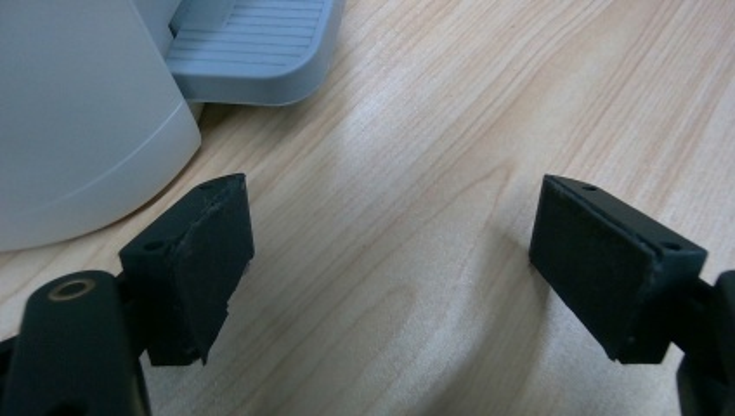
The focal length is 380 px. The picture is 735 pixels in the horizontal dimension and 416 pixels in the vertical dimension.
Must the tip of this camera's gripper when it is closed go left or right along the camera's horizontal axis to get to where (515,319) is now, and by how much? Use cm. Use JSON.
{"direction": "right", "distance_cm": 2.8}

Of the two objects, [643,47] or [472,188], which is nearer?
[472,188]

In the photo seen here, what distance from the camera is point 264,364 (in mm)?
91

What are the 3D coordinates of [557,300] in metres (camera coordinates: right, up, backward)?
(0.050, -0.024, -0.099)

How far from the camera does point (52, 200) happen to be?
0.282ft

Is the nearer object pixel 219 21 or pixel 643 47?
pixel 219 21

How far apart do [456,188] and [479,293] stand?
3.2 centimetres

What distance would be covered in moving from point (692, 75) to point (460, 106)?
8.7 cm

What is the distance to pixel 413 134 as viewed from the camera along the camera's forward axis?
0.12 meters

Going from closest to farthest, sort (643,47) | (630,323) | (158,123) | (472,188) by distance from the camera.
(630,323) → (158,123) → (472,188) → (643,47)

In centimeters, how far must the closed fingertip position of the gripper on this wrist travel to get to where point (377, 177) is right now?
1.3

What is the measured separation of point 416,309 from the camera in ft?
0.32

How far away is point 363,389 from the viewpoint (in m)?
0.09

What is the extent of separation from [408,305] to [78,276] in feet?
0.23

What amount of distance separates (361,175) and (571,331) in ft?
0.23

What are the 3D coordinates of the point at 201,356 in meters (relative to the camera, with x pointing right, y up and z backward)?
(-0.030, -0.026, -0.067)

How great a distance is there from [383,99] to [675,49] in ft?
0.37

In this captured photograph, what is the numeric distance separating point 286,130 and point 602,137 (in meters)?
0.10

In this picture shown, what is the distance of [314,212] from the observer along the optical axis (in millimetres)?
108

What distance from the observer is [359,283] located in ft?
0.33

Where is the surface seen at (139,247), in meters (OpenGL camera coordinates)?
(-0.037, -0.006, -0.061)

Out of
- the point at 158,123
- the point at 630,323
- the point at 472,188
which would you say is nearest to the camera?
the point at 630,323

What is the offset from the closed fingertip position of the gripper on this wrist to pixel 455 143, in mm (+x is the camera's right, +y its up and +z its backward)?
(18, 23, -8)

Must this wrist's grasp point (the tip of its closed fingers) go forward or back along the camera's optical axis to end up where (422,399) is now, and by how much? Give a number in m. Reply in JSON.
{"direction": "back", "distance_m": 0.023}

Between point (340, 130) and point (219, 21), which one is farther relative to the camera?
point (340, 130)

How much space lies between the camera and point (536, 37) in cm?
14.0

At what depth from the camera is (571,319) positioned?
0.318 ft
